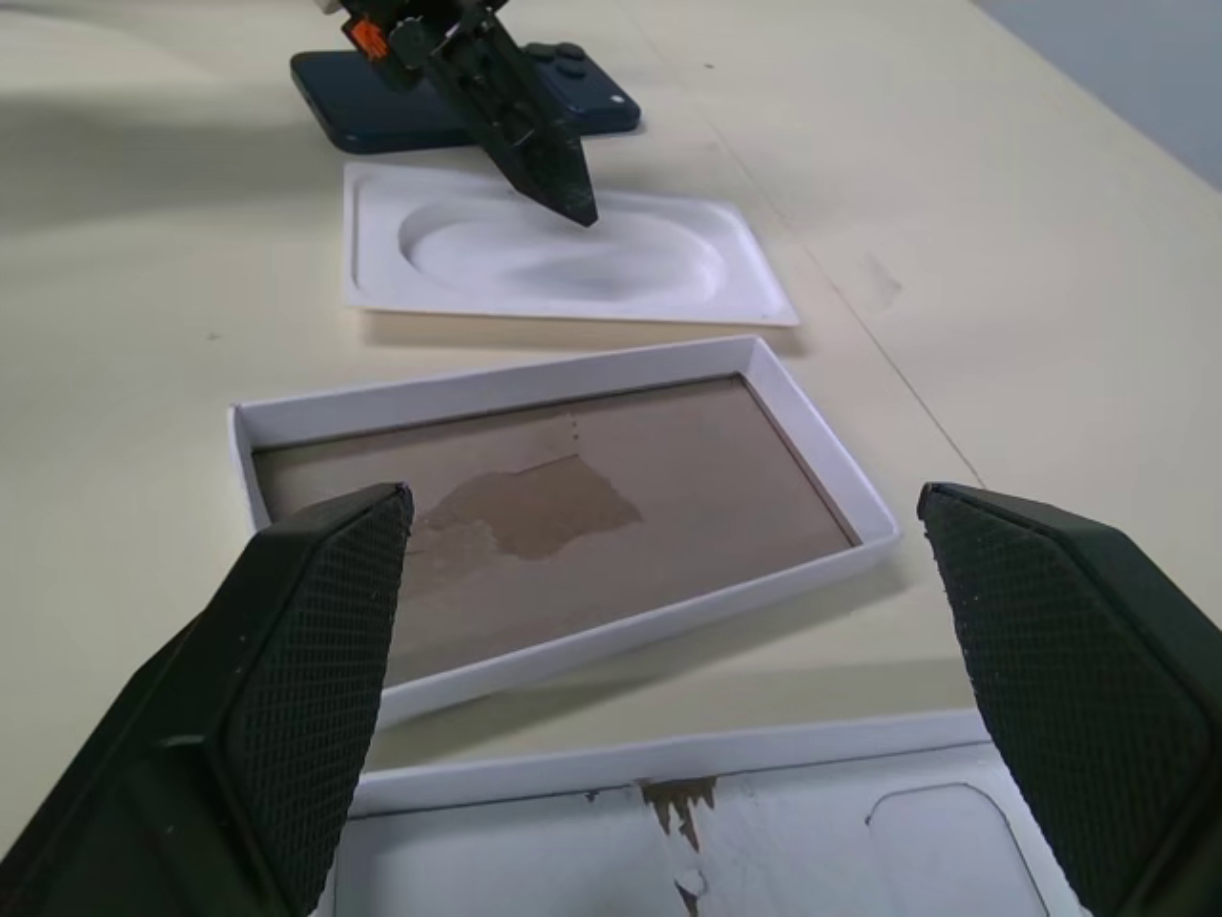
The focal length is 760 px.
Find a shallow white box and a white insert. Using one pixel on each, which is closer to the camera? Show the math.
Shallow white box: pixel (316, 419), depth ≈ 21.7 cm
White insert: pixel (440, 239), depth ≈ 30.0 cm
Comparison: 21.7 < 30.0
Closer: shallow white box
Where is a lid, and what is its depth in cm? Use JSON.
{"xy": [256, 705], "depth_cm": 6.0}
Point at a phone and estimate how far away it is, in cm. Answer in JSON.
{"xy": [367, 115], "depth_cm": 32.6}
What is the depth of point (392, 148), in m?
0.328
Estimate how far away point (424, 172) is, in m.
0.323
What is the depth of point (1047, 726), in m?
0.075
